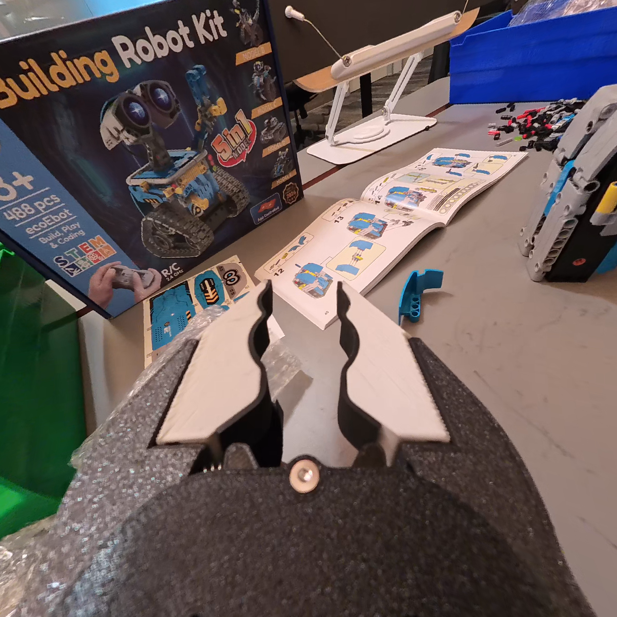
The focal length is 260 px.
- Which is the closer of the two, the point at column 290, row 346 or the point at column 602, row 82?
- The point at column 290, row 346
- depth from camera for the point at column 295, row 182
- 0.390 m
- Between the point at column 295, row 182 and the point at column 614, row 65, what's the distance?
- 0.474 m
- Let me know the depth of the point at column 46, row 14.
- 2.361 m
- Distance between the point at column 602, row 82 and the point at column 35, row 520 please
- 0.776 m
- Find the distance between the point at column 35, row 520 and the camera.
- 0.148 m
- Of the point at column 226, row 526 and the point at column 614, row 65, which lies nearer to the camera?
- The point at column 226, row 526
